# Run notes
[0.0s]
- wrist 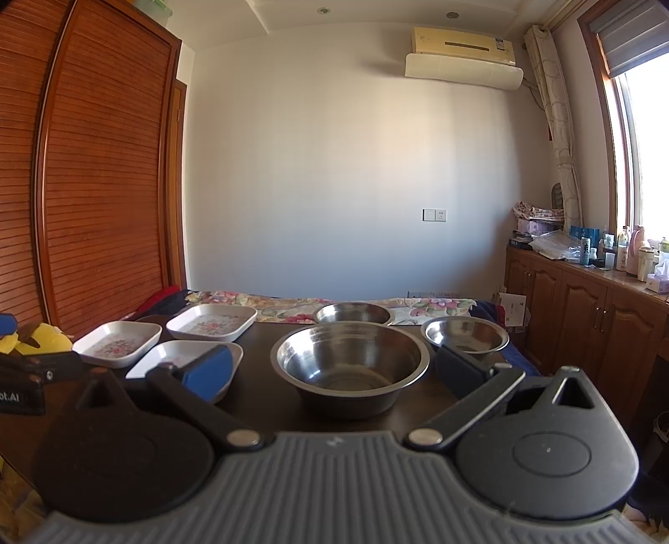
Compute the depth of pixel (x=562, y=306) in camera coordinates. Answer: 1.31m
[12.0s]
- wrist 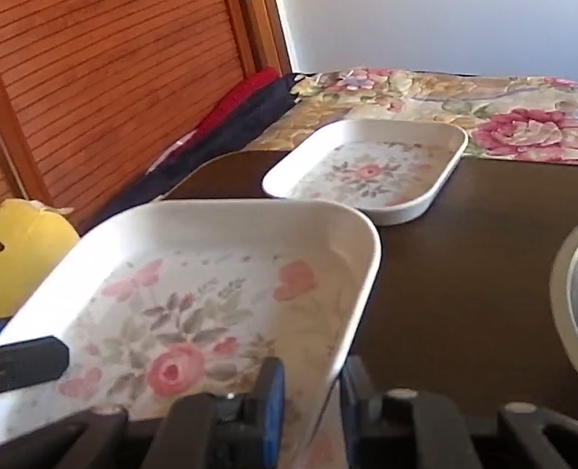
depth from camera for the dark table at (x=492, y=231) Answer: 0.34m
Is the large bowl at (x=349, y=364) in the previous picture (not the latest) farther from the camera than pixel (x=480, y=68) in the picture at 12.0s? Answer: nope
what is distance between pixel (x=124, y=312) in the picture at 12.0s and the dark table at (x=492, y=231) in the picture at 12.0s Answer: 0.25m
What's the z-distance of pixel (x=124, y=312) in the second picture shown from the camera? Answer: 0.20m
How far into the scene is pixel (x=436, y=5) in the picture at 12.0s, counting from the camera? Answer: 1.90m
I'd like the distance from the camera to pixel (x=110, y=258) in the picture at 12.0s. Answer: 0.22m
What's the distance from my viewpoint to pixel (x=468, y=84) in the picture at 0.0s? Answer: 1.84m
